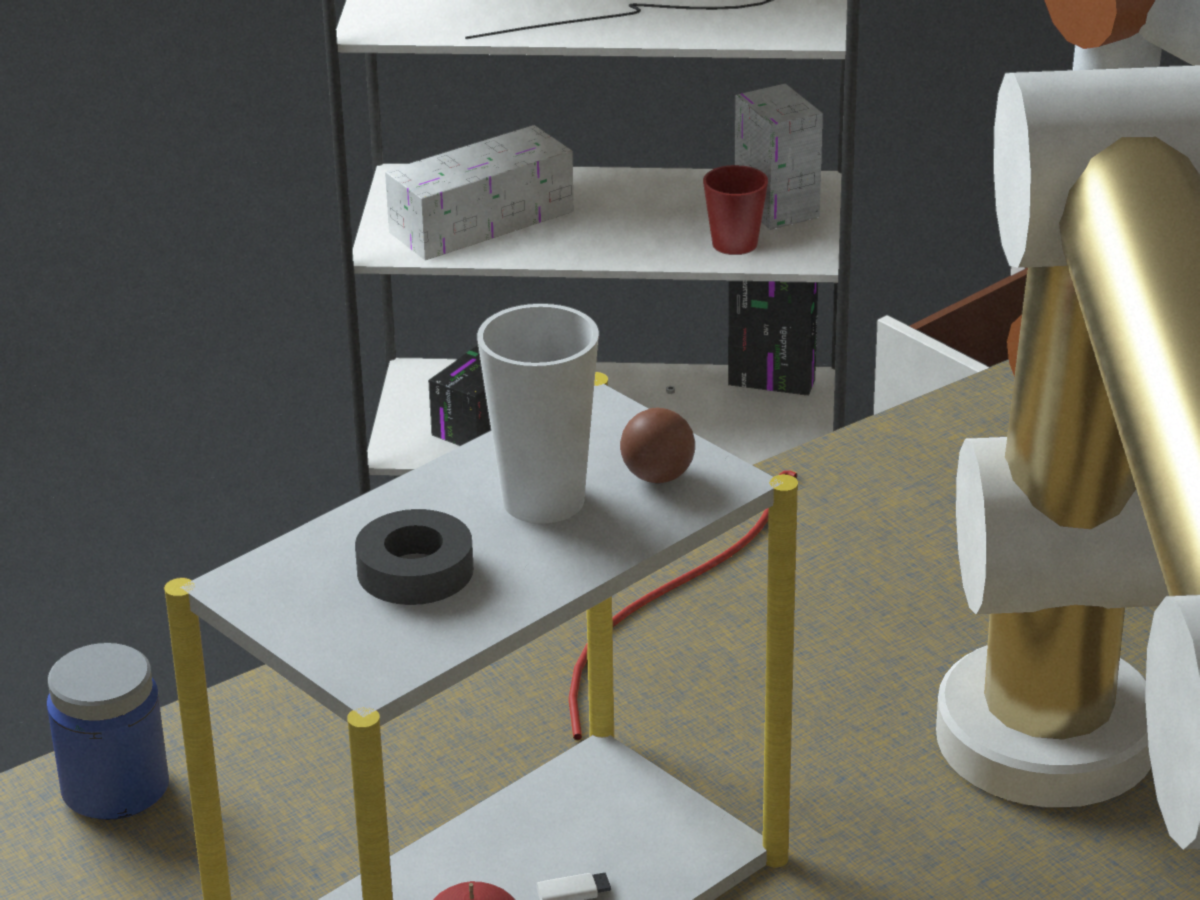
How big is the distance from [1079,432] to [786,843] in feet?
1.040

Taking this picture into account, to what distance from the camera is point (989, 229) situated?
406.1cm

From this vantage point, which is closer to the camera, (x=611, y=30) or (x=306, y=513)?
(x=611, y=30)

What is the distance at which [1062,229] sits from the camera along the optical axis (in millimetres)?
1520

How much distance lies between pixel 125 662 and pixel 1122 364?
69.8 centimetres

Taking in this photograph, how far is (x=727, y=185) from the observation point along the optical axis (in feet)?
9.742

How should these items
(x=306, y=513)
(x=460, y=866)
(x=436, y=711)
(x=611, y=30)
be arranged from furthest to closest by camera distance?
(x=306, y=513) > (x=611, y=30) > (x=436, y=711) > (x=460, y=866)

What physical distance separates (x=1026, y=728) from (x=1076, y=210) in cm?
42.7

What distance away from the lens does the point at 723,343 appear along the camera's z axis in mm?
3806

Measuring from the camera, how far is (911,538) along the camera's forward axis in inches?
80.79

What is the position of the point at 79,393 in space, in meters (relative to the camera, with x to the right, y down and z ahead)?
(-0.685, -0.074, 3.727)

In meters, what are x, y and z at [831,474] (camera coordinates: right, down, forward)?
(0.174, 0.018, 2.124)

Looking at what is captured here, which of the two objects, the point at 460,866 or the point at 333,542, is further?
the point at 460,866

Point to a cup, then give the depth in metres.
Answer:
[540, 406], 1.528 metres

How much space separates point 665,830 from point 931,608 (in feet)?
1.022

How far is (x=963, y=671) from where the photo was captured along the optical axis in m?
1.862

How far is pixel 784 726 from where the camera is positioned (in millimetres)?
1696

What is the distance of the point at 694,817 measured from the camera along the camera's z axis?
70.03 inches
